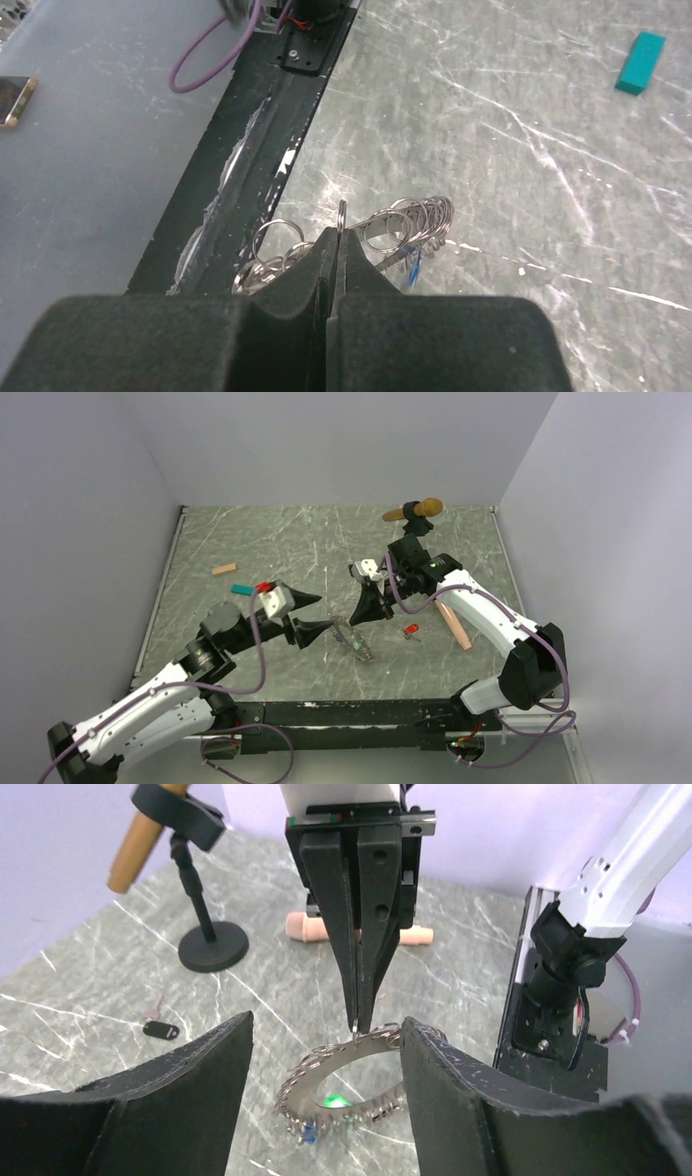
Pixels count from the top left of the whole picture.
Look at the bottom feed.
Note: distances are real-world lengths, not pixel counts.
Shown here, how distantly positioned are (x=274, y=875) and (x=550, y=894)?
539 mm

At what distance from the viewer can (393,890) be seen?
19.7 cm

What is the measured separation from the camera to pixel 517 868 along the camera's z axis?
70.3 centimetres

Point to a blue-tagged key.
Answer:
[308, 1135]

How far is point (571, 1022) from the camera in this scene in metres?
0.484

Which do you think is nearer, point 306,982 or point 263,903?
point 306,982

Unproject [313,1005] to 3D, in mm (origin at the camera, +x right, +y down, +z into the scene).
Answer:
(-47, 36, 515)

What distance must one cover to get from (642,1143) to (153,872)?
857mm

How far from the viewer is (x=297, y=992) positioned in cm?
53.0

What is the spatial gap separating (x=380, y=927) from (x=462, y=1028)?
326 millimetres

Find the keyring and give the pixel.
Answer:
[378,1037]

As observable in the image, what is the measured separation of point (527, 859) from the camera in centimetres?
68.3

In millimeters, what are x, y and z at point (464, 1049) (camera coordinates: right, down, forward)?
(151, 89, 469)

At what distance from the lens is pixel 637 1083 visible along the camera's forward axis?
43.6cm

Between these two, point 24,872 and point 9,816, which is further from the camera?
point 24,872

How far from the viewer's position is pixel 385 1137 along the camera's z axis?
1.296 ft

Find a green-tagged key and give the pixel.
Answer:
(330, 1099)

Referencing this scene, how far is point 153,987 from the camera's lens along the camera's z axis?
534 mm

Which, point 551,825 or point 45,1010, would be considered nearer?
point 45,1010

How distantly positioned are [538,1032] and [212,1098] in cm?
47.2
